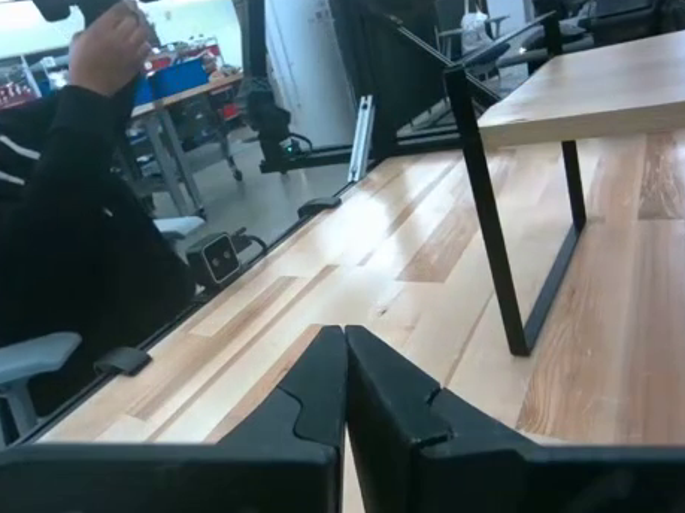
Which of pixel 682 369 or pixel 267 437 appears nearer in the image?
pixel 267 437

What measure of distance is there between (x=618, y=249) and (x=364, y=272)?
0.209m

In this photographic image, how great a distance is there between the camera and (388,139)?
0.828 metres

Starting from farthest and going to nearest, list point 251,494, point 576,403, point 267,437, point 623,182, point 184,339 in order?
1. point 623,182
2. point 184,339
3. point 576,403
4. point 267,437
5. point 251,494

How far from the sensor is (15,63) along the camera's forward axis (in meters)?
2.760

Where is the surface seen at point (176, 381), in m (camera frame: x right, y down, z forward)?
(-0.131, 0.098, 0.372)

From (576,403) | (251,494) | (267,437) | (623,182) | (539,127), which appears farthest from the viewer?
(623,182)

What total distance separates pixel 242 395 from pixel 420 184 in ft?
1.402

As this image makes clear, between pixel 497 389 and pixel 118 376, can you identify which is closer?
pixel 497 389

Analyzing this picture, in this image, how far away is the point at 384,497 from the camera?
2.92 inches

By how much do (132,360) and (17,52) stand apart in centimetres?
324.5

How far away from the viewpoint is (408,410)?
68 millimetres

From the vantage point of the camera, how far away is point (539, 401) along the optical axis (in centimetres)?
27.5

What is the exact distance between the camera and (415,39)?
733 mm

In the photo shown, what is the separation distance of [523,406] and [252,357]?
0.199 m

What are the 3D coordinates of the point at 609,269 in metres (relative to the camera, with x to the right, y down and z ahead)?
(0.197, 0.010, 0.379)

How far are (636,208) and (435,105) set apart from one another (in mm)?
454

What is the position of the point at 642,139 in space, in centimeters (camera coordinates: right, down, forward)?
(36.7, -14.4, 63.1)

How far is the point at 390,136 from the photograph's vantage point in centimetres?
82.6

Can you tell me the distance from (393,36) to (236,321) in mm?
543

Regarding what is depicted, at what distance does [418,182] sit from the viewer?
0.683 metres

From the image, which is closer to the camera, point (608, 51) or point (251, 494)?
point (251, 494)

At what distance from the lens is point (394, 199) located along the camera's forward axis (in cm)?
64.8
